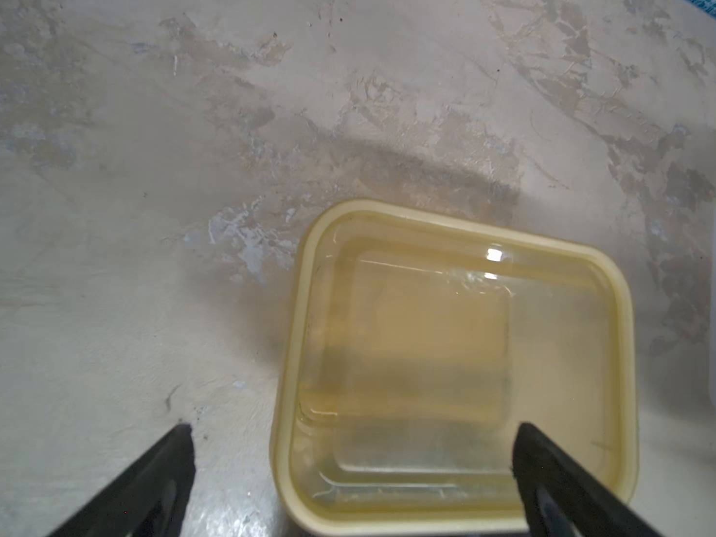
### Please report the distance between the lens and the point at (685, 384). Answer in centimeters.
Approximately 26.4 cm.

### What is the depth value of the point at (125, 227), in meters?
Roughly 0.173 m.

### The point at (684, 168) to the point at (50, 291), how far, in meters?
roughly 0.475 m

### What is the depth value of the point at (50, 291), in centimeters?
16.3 cm.

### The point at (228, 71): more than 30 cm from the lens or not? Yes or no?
No

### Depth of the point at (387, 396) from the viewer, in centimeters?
Somewhere near 20.0 cm.

